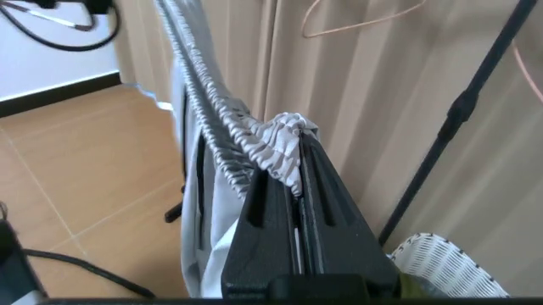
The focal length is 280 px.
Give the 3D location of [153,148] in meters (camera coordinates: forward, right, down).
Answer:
(1.410, -0.602, -0.019)

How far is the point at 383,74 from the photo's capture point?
29.53 inches

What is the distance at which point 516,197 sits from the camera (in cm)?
70.3

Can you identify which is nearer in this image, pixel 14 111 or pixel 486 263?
pixel 486 263

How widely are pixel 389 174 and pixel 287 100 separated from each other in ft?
1.42

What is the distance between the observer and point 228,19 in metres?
0.89

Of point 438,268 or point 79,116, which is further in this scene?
point 79,116

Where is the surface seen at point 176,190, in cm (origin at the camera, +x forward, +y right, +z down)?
(122.4, -42.0, 16.9)

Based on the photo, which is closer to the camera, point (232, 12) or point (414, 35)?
point (414, 35)

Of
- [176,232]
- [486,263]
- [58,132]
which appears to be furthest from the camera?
[58,132]

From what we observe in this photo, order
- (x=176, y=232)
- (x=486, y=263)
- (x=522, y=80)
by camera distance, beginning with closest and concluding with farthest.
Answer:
(x=522, y=80), (x=486, y=263), (x=176, y=232)

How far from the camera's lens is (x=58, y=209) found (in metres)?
1.11

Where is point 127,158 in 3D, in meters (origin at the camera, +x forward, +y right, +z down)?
(1.353, -0.711, 0.028)

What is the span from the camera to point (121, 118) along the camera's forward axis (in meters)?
1.58

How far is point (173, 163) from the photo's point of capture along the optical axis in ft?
4.41

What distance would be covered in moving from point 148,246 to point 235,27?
849 mm

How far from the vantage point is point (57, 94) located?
1642 mm

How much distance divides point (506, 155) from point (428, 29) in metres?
0.37

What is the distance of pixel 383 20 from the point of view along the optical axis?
2.199 feet

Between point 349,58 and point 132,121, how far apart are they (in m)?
1.28

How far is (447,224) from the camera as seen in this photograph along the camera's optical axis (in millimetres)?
849

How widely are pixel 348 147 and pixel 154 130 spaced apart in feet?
3.56

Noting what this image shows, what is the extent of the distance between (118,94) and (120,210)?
3.139 feet
